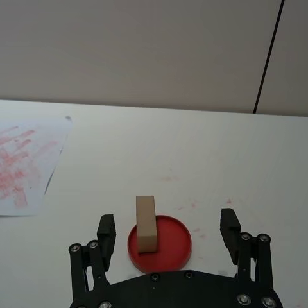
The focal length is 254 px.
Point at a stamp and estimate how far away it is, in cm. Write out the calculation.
Position in the image: (145, 223)
Edge pixels: (136, 224), (156, 223)
Apparent size = √((156 − 136)² + (224 − 223)²) = 20 px
Physical size ≈ 2.0 cm
Depth = focal length × physical size / apparent size = 254 × 2.0 / 20 = 25.4 cm
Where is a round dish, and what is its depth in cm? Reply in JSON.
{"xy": [178, 249], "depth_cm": 26.9}
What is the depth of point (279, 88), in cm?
42.2
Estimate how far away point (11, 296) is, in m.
0.24
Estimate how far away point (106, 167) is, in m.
0.35
